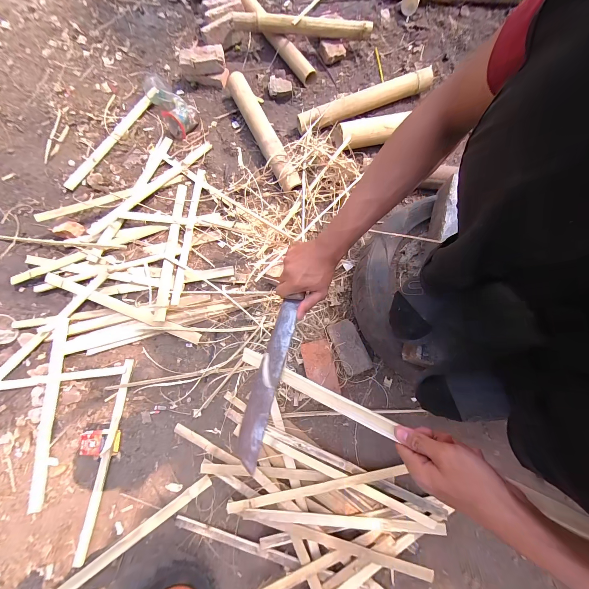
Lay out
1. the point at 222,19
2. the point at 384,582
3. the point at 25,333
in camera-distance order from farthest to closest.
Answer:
the point at 222,19 > the point at 25,333 > the point at 384,582

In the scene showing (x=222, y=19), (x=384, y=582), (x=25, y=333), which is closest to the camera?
(x=384, y=582)

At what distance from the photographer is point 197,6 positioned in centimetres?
109.4

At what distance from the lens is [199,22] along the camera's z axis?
1.079 metres

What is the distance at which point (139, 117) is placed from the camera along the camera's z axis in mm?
977

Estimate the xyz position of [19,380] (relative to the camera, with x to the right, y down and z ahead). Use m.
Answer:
(-0.847, 0.263, 0.769)

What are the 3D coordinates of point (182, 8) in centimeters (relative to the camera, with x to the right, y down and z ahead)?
(-49.7, -126.6, 110.6)

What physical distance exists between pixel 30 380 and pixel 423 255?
1.213 metres

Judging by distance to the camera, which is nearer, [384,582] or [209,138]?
[384,582]

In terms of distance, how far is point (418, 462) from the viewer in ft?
0.970

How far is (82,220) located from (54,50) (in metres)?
0.865

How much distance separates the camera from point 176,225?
0.859 metres

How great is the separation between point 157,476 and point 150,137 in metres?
1.170

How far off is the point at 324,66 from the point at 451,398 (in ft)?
4.176

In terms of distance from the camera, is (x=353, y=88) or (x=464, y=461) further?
(x=353, y=88)

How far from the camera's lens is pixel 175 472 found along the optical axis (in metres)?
0.710

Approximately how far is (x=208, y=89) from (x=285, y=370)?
1177 millimetres

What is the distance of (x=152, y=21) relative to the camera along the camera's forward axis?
110.8cm

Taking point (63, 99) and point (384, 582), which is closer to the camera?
point (384, 582)

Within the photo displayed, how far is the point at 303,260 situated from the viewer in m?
0.429

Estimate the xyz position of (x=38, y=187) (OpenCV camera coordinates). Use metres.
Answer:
(-0.958, -0.401, 0.936)

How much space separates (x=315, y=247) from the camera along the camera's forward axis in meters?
0.438

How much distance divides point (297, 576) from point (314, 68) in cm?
164.6
